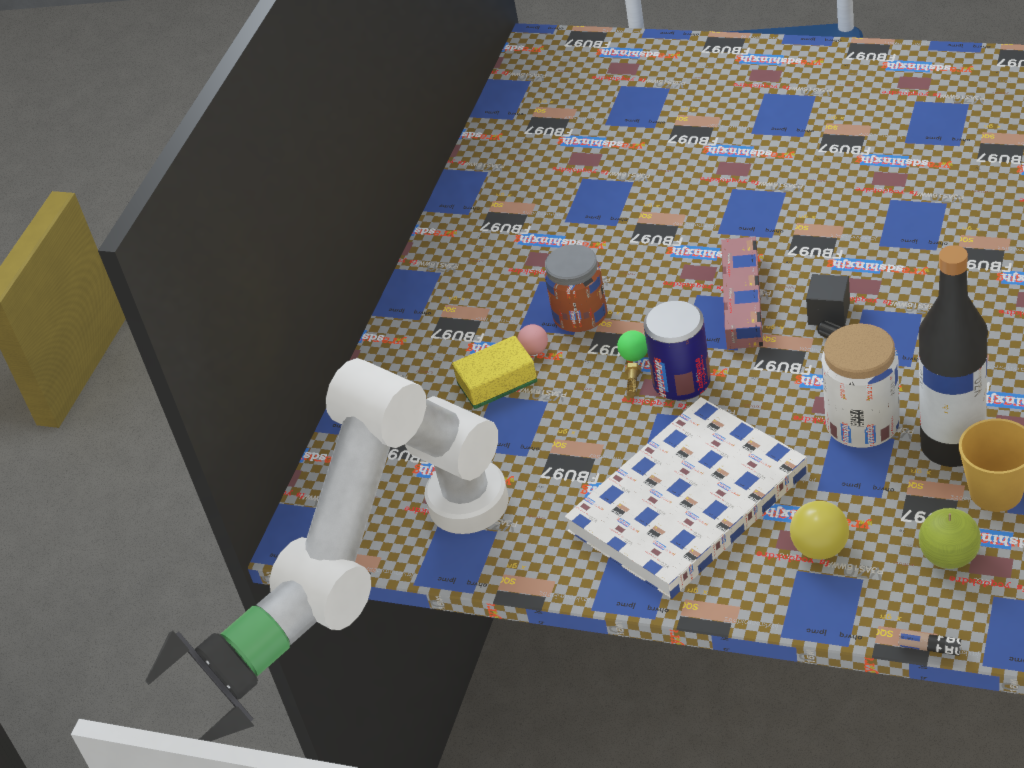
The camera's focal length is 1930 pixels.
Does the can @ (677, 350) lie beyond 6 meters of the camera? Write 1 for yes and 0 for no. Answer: 0
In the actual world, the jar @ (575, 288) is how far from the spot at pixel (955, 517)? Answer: Roughly 0.60 meters.
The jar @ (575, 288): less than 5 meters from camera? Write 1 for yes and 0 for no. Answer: 1
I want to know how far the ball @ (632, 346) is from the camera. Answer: Roughly 2.46 meters from the viewpoint.
